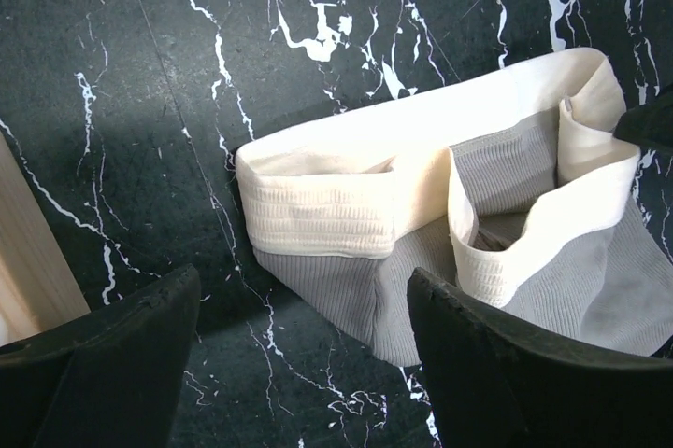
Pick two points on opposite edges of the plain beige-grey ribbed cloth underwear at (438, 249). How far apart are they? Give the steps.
Real size ≈ 16.6 cm
Edge pixels: (293, 291), (630, 195)
Apparent size = √((630 − 293)² + (291 − 195)²) = 350 px
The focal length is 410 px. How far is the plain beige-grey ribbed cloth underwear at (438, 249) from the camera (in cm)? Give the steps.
Distance from the camera = focal length × real size ÷ apparent size = 410 × 16.6 ÷ 350 = 19.4 cm
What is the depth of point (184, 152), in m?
0.155
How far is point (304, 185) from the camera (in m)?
0.149
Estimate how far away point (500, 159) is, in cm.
19.8
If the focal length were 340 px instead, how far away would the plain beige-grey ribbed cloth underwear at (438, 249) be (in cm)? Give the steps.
Distance from the camera = focal length × real size ÷ apparent size = 340 × 16.6 ÷ 350 = 16.1 cm
